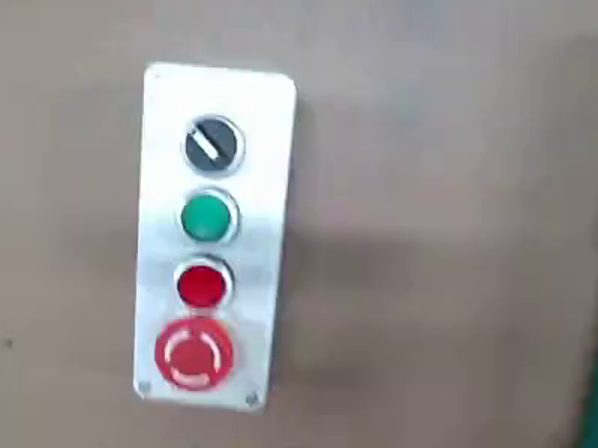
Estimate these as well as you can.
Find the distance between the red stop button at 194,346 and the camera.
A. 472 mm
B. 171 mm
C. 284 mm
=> C
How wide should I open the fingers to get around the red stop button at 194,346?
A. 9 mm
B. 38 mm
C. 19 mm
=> B
